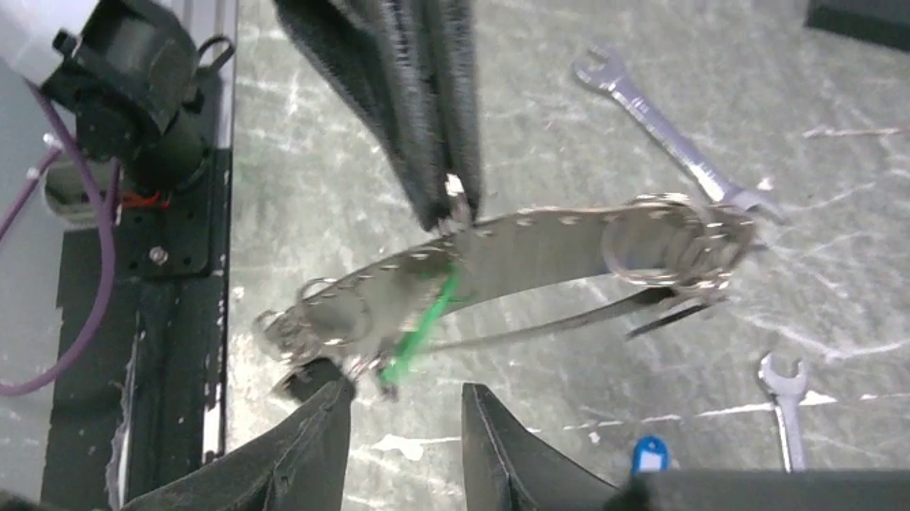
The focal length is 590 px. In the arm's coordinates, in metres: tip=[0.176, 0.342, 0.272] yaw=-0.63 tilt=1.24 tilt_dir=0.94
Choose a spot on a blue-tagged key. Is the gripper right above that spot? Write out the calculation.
Blue-tagged key: at (649, 451)
Spot straight below the gripper: (424, 494)
Offset right in the image ~ 0.153 m
Offset up in the image ~ 0.026 m
Image right, in the arm's axes = (cos(yaw), sin(yaw)) = (cos(-0.63), sin(-0.63)) = (0.808, -0.589)
Image up, in the arm's axes = (-sin(yaw), cos(yaw)) = (0.589, 0.808)
Move = offset right * image right + offset up * image up = 0.153 * (0.808, -0.589) + 0.026 * (0.589, 0.808) = (0.139, -0.069) m
Goal = tip + move = (0.176, 0.342) + (0.139, -0.069) = (0.315, 0.273) m
Length of the move = sqrt(0.139**2 + (-0.069)**2) = 0.155 m
Lined up (within 0.02 m)? 0.155 >= 0.02, so no
